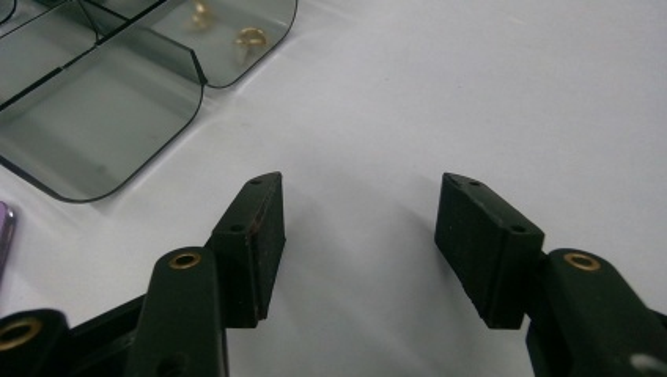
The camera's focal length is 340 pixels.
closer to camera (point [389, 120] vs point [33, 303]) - Point [33, 303].
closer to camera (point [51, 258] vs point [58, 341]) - Point [58, 341].
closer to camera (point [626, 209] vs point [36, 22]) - Point [626, 209].
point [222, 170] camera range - 4.8 in.
